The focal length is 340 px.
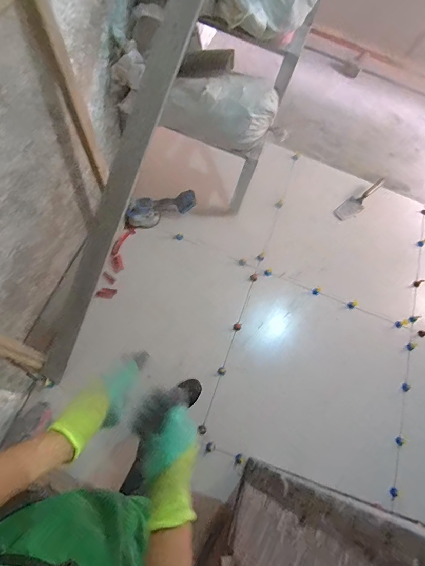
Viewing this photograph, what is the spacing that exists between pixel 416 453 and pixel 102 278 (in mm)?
1618

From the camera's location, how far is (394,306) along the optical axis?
1525 millimetres

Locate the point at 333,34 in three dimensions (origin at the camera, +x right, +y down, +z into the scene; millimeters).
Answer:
(726, -1496, 2012)

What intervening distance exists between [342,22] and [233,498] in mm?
2507

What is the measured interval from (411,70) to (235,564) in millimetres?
2724

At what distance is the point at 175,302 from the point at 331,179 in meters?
1.030

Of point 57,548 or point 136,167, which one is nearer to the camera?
point 57,548

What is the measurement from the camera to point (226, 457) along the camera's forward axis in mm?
1230

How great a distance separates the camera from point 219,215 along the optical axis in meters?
1.529

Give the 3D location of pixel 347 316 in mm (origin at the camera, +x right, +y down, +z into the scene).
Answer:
(606, 151, 1500)

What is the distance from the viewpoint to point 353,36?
2.029 m

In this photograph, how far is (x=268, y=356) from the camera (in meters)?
1.390

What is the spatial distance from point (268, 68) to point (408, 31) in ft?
3.243

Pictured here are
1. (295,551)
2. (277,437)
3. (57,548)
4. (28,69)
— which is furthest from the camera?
(277,437)

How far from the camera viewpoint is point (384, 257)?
1630 mm

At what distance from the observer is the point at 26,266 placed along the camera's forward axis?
1092 millimetres

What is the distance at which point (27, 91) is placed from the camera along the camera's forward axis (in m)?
0.815

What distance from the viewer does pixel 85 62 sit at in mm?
994

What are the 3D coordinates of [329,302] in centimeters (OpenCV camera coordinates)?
(52.8, 8.9, 150.9)

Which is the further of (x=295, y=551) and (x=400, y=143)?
(x=400, y=143)

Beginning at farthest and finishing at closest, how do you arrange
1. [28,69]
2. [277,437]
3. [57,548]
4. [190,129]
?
[277,437] → [190,129] → [28,69] → [57,548]

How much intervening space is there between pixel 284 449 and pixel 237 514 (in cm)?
30.7

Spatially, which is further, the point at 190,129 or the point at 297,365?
the point at 297,365
